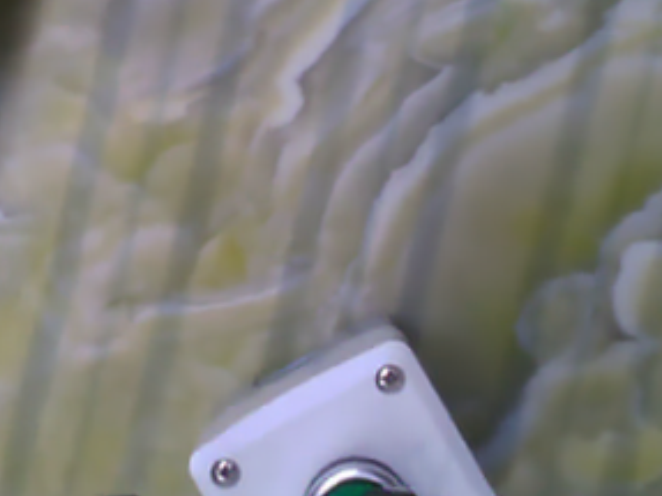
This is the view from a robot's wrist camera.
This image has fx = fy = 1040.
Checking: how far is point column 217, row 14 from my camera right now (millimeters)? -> 353 mm
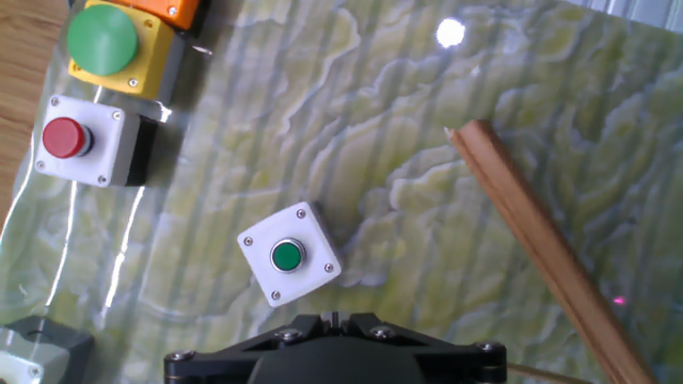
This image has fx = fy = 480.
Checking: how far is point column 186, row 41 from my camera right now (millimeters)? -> 492 mm
